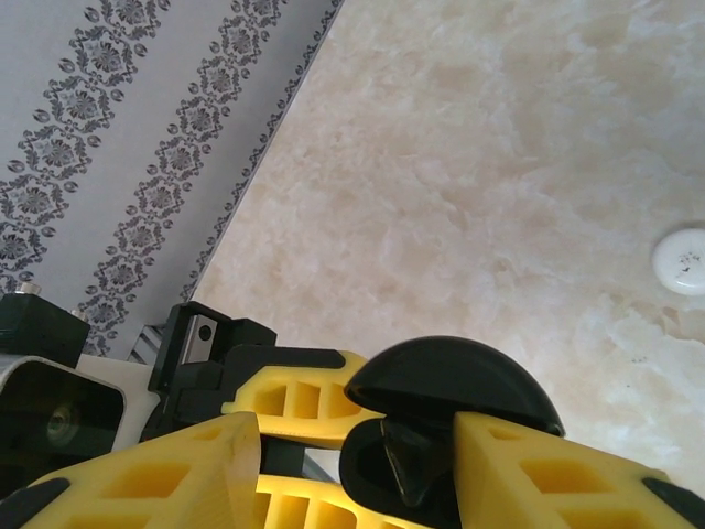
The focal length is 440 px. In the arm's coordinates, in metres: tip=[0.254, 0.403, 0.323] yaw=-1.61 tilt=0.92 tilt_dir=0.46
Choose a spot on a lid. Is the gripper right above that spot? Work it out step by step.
Lid: at (446, 379)
Spot straight below the gripper: (382, 430)
Offset right in the image ≈ 0.020 m
Offset up in the image ≈ 0.011 m
Image right, in the arm's axes = (cos(yaw), sin(yaw)) = (cos(-1.61), sin(-1.61)) = (-0.039, -0.999)
Image up, in the arm's axes = (-sin(yaw), cos(yaw)) = (0.999, -0.039)
Move = offset right × image right + offset up × image up = 0.020 × (-0.039, -0.999) + 0.011 × (0.999, -0.039) = (0.010, -0.020) m
Goal = tip + move = (0.254, 0.403) + (0.010, -0.020) = (0.264, 0.383) m
Length of the move = √(0.010² + (-0.020)²) = 0.022 m
Lined up (within 0.02 m)? 0.022 ≥ 0.02, so no
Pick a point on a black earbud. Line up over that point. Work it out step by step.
Black earbud: at (413, 467)
Spot straight below the gripper: (382, 430)
Offset right in the image ≈ 0.007 m
Offset up in the image ≈ -0.008 m
Image right, in the arm's axes = (cos(yaw), sin(yaw)) = (cos(-1.61), sin(-1.61)) = (-0.039, -0.999)
Image up, in the arm's axes = (-sin(yaw), cos(yaw)) = (0.999, -0.039)
Move = offset right × image right + offset up × image up = 0.007 × (-0.039, -0.999) + (-0.008) × (0.999, -0.039) = (-0.008, -0.007) m
Goal = tip + move = (0.254, 0.403) + (-0.008, -0.007) = (0.246, 0.396) m
Length of the move = √((-0.008)² + (-0.007)²) = 0.011 m
Already lined up (within 0.02 m)? 0.011 < 0.02, so yes
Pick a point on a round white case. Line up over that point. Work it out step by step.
Round white case: at (684, 260)
Spot straight below the gripper: (382, 430)
Offset right in the image ≈ 0.103 m
Offset up in the image ≈ 0.106 m
Image right, in the arm's axes = (cos(yaw), sin(yaw)) = (cos(-1.61), sin(-1.61)) = (-0.039, -0.999)
Image up, in the arm's axes = (-sin(yaw), cos(yaw)) = (0.999, -0.039)
Move = offset right × image right + offset up × image up = 0.103 × (-0.039, -0.999) + 0.106 × (0.999, -0.039) = (0.102, -0.107) m
Goal = tip + move = (0.254, 0.403) + (0.102, -0.107) = (0.356, 0.296) m
Length of the move = √(0.102² + (-0.107)²) = 0.148 m
Already lined up (within 0.02 m)? 0.148 ≥ 0.02, so no
